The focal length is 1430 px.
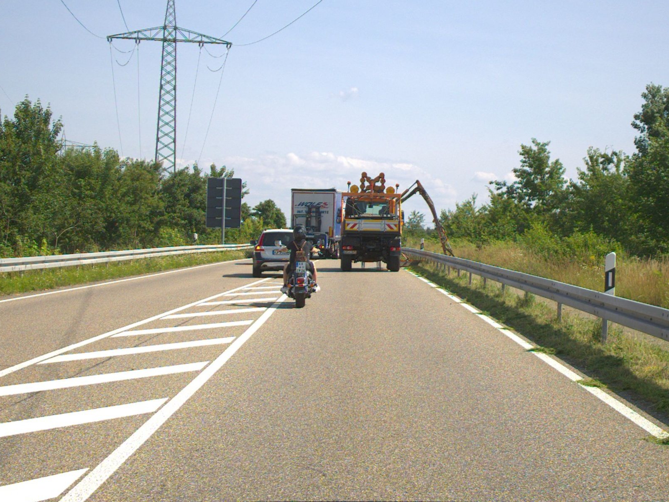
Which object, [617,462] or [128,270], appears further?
[128,270]

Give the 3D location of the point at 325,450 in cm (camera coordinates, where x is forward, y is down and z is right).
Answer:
(994, 137, -6)

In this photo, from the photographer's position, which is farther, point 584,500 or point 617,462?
point 617,462

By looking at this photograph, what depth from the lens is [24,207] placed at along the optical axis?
2652 inches

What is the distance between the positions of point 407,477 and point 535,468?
96 cm

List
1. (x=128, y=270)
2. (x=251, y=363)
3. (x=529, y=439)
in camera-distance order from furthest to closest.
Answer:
1. (x=128, y=270)
2. (x=251, y=363)
3. (x=529, y=439)

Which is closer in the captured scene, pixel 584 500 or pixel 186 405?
pixel 584 500

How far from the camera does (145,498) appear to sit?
8014 mm

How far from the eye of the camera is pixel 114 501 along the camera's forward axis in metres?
7.94

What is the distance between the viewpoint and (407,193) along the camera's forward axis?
5571cm

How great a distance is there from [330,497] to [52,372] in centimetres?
742

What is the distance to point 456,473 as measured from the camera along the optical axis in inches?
354

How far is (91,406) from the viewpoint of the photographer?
39.7 ft

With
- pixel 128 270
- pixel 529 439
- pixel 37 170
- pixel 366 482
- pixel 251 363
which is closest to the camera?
pixel 366 482

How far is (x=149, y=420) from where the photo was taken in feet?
36.9

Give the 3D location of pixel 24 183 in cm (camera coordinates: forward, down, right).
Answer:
(6161, -286, -1330)

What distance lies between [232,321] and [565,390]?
998cm

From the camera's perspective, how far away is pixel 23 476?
29.0 feet

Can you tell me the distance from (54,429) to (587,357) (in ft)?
25.9

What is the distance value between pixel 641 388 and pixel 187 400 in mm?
4314

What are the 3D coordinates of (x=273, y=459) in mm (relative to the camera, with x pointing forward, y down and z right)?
(9446, 1367, -403)

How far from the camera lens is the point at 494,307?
91.3 feet

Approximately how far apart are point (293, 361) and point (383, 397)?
11.3 feet
